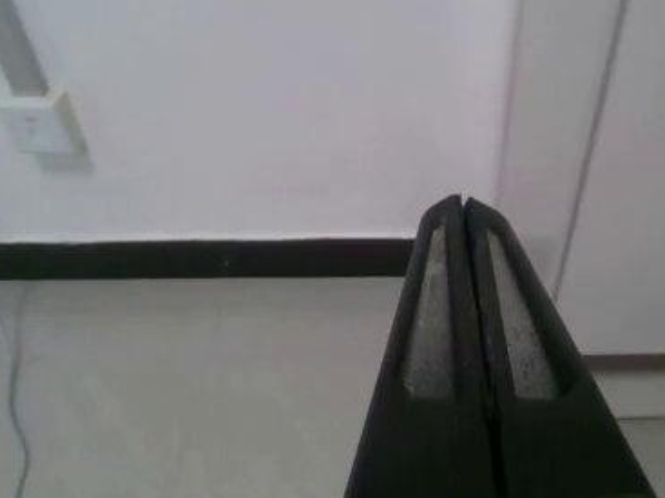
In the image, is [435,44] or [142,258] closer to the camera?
[435,44]

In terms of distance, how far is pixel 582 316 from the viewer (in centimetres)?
51.8

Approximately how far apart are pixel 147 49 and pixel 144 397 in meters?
0.387

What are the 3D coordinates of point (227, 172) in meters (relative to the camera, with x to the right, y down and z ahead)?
(-0.124, -0.091, 0.723)

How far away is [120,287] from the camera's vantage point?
2.679 feet

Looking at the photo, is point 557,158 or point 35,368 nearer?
point 557,158

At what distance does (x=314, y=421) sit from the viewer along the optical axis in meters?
0.669

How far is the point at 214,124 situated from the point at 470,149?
0.295m

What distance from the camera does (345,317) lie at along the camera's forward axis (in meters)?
0.756

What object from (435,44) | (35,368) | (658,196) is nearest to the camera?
(658,196)

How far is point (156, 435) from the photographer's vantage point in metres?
0.676

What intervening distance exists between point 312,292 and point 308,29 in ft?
1.097

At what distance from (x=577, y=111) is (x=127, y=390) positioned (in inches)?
22.85

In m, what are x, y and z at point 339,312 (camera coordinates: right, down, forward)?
(0.010, 0.082, 0.763)

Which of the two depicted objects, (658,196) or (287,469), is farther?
(287,469)

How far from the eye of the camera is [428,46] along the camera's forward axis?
0.611 metres

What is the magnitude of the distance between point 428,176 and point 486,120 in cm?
9.9

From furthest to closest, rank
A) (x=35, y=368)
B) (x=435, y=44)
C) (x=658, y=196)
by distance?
(x=35, y=368) → (x=435, y=44) → (x=658, y=196)

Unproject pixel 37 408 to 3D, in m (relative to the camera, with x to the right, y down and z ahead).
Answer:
(-0.333, 0.181, 0.712)

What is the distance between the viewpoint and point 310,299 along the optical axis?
780mm

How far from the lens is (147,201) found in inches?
29.73

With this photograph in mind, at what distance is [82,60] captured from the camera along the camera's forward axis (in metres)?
0.649

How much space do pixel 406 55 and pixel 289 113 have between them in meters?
0.147
